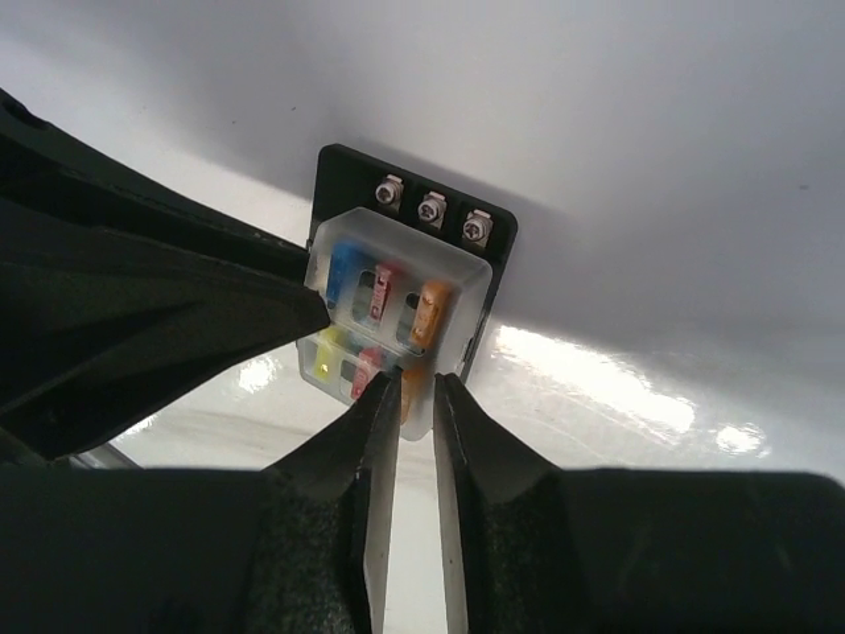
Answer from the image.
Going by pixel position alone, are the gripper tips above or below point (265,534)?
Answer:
above
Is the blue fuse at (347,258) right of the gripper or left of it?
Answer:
left
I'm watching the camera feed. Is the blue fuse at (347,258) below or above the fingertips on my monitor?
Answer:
above
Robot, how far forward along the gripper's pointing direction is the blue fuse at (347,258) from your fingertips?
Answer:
about 1.1 inches
